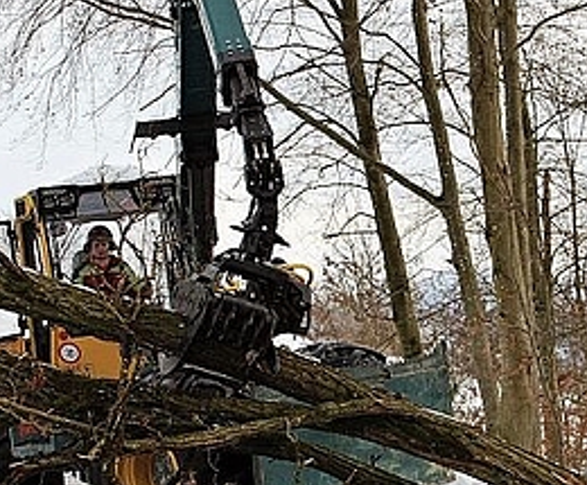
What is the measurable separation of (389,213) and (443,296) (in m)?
3.96

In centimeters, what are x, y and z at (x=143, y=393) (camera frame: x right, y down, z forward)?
(-90, 91, 982)

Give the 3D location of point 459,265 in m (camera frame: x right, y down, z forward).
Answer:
(2.05, 0.27, 20.03)

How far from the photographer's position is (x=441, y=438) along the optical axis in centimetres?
1072

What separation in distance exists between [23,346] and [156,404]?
3.80m

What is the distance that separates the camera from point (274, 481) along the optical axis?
11.7 meters

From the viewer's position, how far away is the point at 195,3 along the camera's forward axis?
10.3 m

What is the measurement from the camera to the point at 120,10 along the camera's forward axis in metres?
18.1

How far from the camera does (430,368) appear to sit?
13063 mm

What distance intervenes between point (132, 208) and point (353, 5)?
8845 millimetres

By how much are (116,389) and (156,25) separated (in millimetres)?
8986

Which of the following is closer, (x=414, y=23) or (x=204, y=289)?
(x=204, y=289)

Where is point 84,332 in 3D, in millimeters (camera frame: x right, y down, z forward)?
(-1303, 569, 10302)

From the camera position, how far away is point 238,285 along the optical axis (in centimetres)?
1133

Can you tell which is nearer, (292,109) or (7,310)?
(7,310)

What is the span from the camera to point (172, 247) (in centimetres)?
1171

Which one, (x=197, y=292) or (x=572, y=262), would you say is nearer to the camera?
(x=197, y=292)

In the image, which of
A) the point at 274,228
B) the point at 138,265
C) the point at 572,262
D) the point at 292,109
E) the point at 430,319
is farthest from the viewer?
the point at 572,262

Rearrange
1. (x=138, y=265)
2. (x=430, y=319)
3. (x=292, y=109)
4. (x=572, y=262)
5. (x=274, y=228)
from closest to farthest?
(x=274, y=228) < (x=138, y=265) < (x=292, y=109) < (x=430, y=319) < (x=572, y=262)

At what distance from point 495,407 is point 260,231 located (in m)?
9.16

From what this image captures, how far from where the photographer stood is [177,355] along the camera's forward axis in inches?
396

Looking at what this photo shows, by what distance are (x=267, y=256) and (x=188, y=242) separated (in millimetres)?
1647

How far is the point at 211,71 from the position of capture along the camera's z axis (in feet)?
36.1
